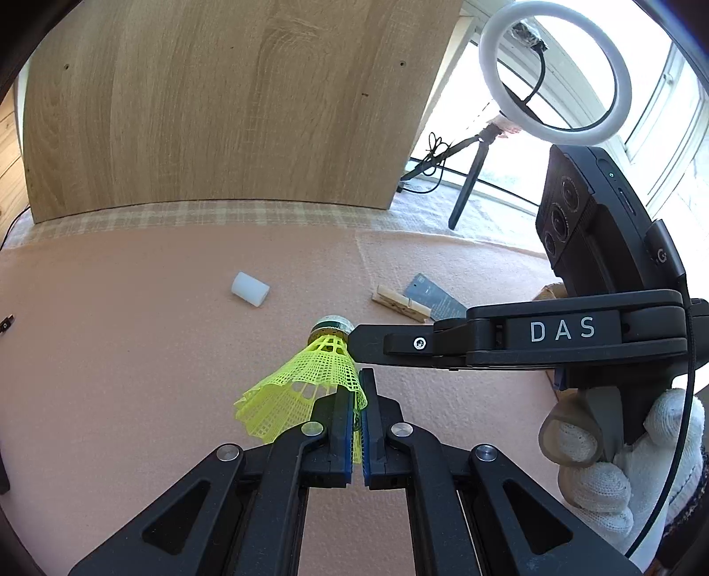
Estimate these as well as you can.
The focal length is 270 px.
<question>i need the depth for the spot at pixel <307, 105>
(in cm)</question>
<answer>24 cm</answer>
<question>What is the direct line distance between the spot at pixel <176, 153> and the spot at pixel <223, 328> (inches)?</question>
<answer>8 in</answer>
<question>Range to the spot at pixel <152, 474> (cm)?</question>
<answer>12 cm</answer>
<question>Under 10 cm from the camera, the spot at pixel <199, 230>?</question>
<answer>no</answer>
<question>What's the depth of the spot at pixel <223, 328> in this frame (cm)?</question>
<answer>20 cm</answer>
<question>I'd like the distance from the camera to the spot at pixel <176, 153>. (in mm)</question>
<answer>222 mm</answer>
